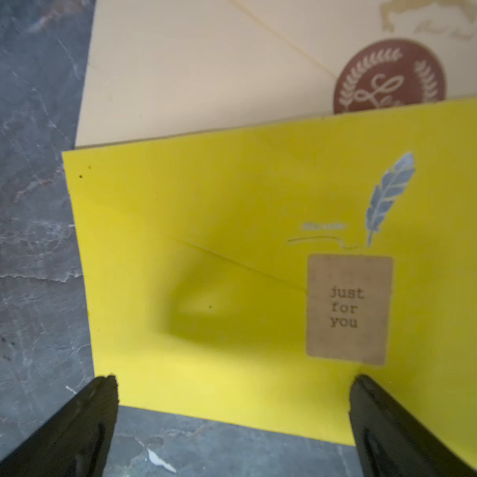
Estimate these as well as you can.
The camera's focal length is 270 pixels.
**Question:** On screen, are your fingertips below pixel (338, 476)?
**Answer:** No

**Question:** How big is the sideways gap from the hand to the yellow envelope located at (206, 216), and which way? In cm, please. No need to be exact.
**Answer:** Left 1 centimetre

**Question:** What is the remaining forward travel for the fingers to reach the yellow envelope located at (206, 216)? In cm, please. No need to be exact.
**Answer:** 3 centimetres

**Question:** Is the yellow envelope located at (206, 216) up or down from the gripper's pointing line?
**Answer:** Up

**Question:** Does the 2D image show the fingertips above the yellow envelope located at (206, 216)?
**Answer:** No

